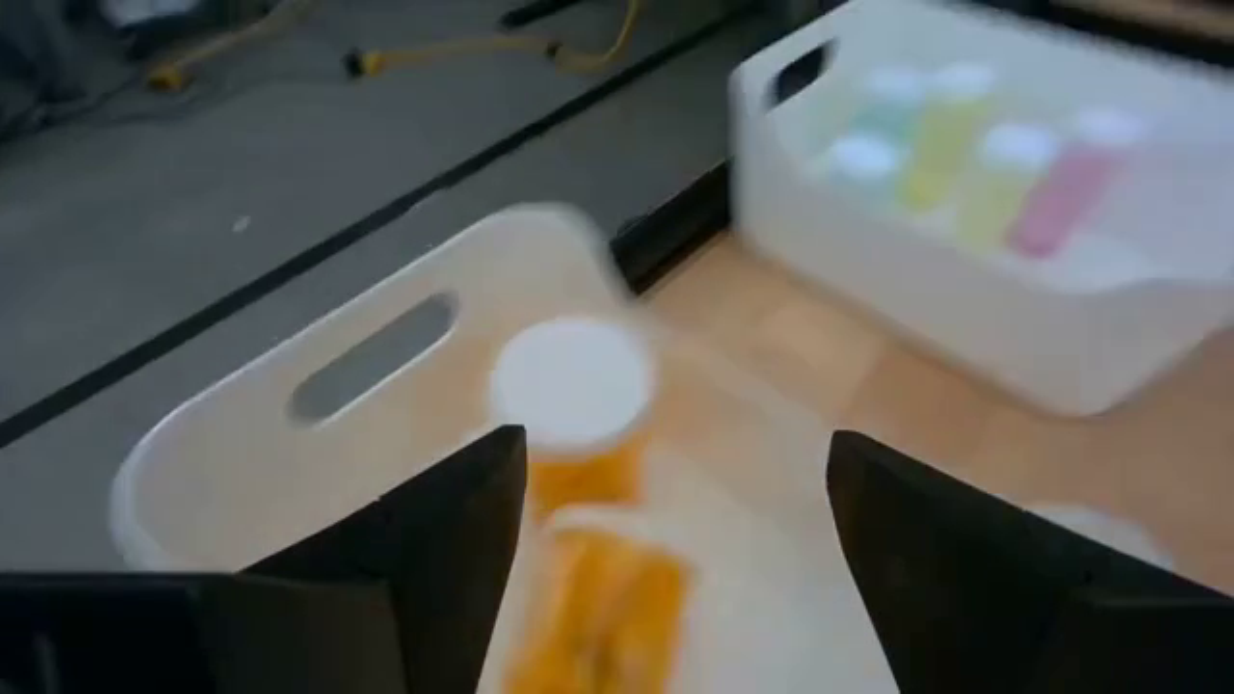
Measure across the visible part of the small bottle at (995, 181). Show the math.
Actual size ≈ 2.4 cm
Edge pixels: (976, 169), (1025, 200)
Size in pixels = √((1025 − 976)² + (200 − 169)²) = 58 px
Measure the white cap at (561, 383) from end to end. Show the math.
Actual size ≈ 4.7 cm
Edge pixels: (490, 376), (651, 392)
Size in pixels = √((651 − 490)² + (392 − 376)²) = 162 px
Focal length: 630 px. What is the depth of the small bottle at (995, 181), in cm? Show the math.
Depth = focal length × actual size ÷ size in pixels = 630 × 2.4 ÷ 58 = 26.1 cm
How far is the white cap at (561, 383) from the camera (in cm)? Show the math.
Depth = focal length × actual size ÷ size in pixels = 630 × 4.7 ÷ 162 = 18.3 cm
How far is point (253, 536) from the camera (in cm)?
16.6
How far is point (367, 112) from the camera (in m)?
2.126
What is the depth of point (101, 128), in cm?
204.6
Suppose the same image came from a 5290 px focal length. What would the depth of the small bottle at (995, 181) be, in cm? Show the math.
Depth = focal length × actual size ÷ size in pixels = 5290 × 2.4 ÷ 58 = 218.9 cm
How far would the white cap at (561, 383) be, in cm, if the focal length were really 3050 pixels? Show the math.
Depth = focal length × actual size ÷ size in pixels = 3050 × 4.7 ÷ 162 = 88.5 cm
